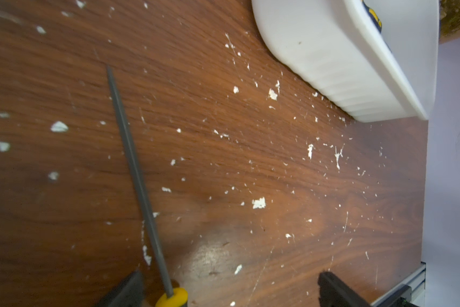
[INFO] gripper lateral delta to the white storage box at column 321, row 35: 6 centimetres right.
[INFO] the white storage box depth along approach from fingertips: 8 centimetres.
[INFO] the white storage box vertical offset from gripper line, end-effector frame: 11 centimetres up.
